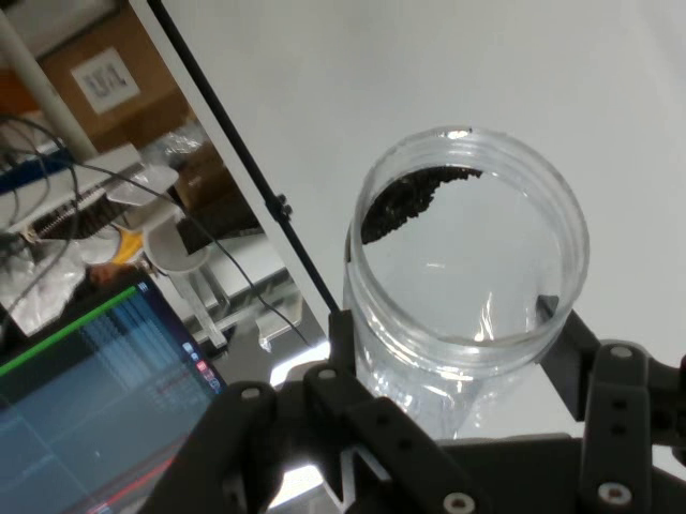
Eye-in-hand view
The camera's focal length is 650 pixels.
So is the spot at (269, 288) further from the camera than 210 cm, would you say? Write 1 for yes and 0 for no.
1

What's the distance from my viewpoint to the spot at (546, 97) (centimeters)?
107.1 cm

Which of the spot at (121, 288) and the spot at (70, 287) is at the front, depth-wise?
the spot at (121, 288)

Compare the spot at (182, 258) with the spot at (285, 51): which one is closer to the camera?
the spot at (285, 51)

